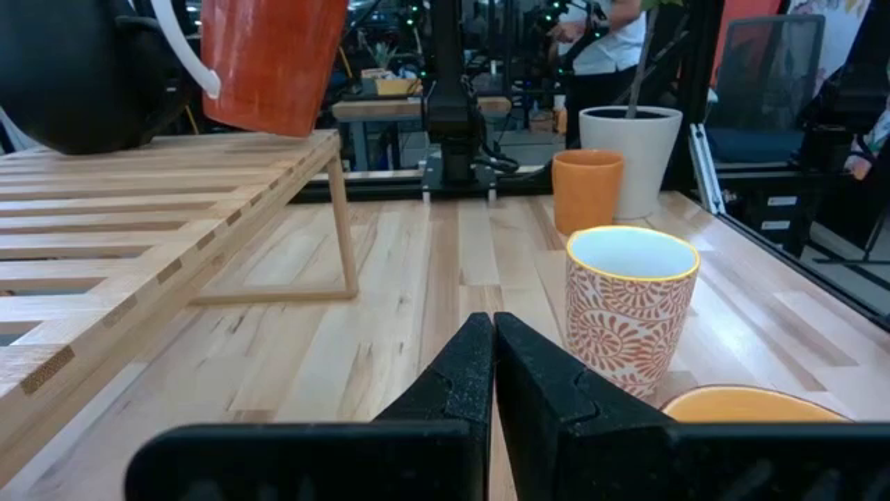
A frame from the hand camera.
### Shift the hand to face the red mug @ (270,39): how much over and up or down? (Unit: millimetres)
To face the red mug @ (270,39) head-on, the hand should translate 138 mm to the left and 90 mm up.

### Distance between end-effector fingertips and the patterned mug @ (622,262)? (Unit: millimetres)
Measured from the fingertips, the patterned mug @ (622,262) is 274 mm away.

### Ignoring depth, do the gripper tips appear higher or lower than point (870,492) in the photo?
The gripper tips are higher in the photo.

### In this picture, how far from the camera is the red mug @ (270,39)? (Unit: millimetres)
The red mug @ (270,39) has a depth from the camera of 317 mm.

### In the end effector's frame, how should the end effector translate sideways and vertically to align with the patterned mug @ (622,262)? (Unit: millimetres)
To center the patterned mug @ (622,262) on the tool axis, the gripper moves 125 mm to the right and 71 mm down.

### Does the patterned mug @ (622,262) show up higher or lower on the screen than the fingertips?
In the photo, the patterned mug @ (622,262) appears higher than the fingertips.

